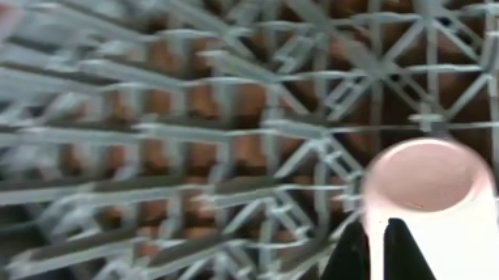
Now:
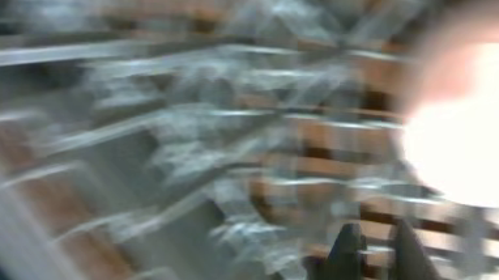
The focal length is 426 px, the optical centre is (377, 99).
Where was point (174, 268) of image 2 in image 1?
out of view
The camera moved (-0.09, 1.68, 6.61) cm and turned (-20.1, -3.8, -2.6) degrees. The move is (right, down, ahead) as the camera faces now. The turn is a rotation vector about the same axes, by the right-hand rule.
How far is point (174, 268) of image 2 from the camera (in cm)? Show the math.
Match in image 1: out of view, so can't triangulate
Estimated depth ≈ 24.0 cm
